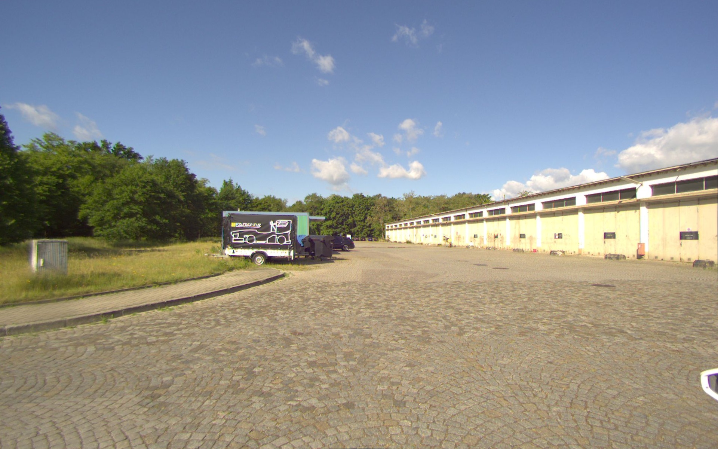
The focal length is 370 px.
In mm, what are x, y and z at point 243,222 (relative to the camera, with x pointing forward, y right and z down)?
(17233, -5550, -221)

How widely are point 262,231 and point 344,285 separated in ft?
25.9

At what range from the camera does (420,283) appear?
11.3m

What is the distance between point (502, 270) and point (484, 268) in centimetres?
115

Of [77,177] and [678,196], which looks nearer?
[678,196]

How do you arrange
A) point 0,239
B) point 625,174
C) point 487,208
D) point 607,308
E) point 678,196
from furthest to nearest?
point 487,208, point 0,239, point 625,174, point 678,196, point 607,308

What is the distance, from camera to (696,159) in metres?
21.0

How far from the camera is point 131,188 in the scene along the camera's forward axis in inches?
1663

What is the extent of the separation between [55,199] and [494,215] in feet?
192

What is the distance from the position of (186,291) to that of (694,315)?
10.8 metres

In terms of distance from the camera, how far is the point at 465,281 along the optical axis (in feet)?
38.5

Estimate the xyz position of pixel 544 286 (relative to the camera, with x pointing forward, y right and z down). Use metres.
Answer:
(10.56, 5.24, 1.63)

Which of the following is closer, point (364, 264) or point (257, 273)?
point (257, 273)

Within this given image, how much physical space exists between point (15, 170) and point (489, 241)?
47.8 m

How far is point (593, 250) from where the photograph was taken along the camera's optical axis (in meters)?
29.4

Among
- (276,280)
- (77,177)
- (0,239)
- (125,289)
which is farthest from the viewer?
(77,177)

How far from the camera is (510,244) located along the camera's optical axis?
42.0 m

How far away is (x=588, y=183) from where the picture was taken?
29.7m

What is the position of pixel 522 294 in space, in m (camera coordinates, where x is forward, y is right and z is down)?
(9.00, 3.94, 1.57)

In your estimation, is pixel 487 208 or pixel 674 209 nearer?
pixel 674 209

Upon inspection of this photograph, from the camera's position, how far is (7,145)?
30.6 metres

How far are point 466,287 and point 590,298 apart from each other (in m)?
2.93

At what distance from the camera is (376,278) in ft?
41.4
